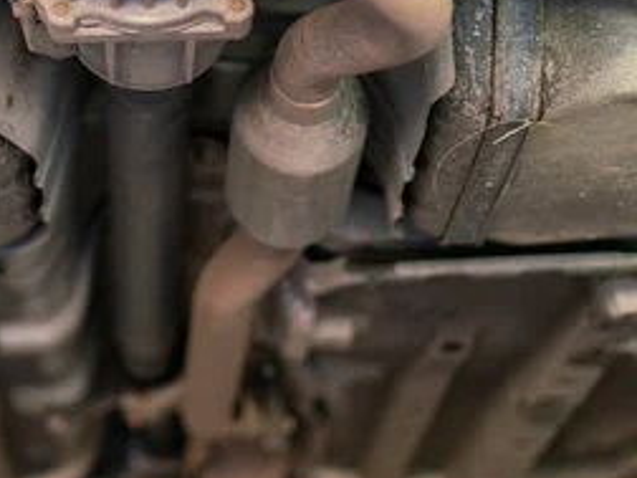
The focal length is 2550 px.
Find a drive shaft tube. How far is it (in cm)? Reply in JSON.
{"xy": [147, 226], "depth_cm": 264.9}
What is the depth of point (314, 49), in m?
2.172
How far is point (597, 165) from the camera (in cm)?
235.9
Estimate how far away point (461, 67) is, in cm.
228.8
